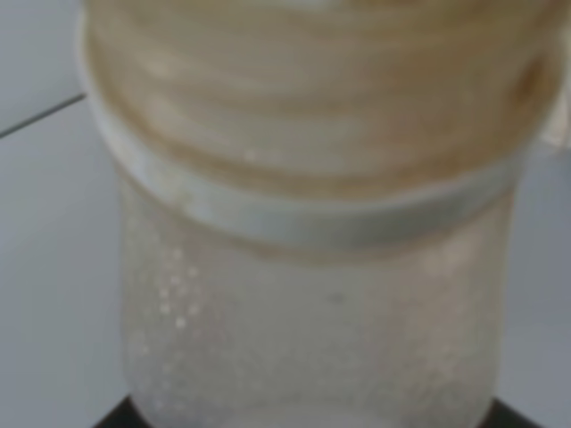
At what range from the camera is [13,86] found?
18.89 inches

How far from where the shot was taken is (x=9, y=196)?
431 mm

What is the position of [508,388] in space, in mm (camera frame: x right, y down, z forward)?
(180, 141, 450)

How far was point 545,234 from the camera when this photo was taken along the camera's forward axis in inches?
18.53

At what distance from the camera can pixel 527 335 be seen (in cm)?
44.4

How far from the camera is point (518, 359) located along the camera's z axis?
0.446 meters

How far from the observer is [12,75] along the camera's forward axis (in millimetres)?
480

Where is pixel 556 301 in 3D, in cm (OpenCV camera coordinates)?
(21.6, 6.9, 44.5)

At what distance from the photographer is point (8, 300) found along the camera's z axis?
15.72 inches

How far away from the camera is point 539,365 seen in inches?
17.62

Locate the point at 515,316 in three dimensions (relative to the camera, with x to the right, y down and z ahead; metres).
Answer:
(0.183, 0.081, 0.445)

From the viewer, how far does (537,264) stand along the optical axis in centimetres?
45.8
